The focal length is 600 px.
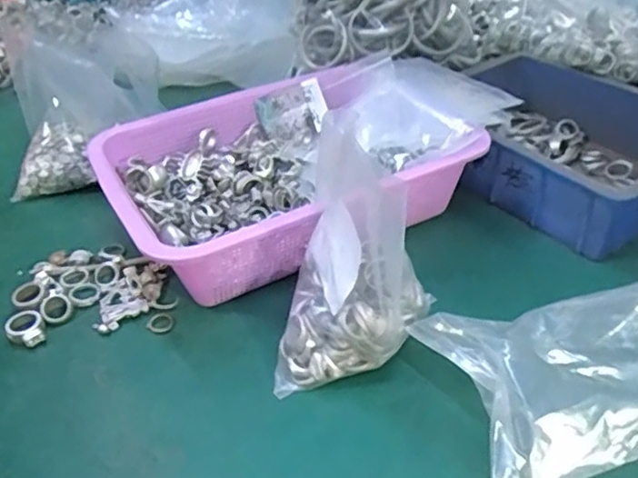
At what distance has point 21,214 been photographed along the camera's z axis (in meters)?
0.584

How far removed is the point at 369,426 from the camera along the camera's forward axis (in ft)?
1.262

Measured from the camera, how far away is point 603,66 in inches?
23.62

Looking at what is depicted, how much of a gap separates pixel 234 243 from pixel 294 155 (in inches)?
7.07

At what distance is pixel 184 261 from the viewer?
39.9 centimetres

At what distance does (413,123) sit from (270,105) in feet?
0.478

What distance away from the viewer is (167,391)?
0.412 m

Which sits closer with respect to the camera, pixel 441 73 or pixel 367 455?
pixel 367 455

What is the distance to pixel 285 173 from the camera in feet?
1.839

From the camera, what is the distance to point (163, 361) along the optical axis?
1.424 ft

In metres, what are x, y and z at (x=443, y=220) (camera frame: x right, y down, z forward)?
(0.112, -0.017, 0.548)

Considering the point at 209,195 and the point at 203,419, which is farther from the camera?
the point at 209,195

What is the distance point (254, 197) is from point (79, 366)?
205 mm

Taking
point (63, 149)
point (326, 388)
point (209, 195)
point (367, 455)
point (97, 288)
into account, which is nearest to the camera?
point (367, 455)

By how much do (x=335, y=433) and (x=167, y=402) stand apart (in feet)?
0.377

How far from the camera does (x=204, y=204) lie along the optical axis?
0.532 meters

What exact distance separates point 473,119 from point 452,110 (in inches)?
1.12

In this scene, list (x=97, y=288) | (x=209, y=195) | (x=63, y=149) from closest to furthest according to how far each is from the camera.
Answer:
(x=97, y=288), (x=209, y=195), (x=63, y=149)

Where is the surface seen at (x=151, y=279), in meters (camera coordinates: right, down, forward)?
(-0.136, 0.033, 0.492)

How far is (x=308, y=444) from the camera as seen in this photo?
0.379 meters

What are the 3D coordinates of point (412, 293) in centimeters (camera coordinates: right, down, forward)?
(6.3, 3.7, 41.2)

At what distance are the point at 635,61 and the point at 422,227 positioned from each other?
0.279 m

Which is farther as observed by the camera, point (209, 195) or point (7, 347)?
point (209, 195)
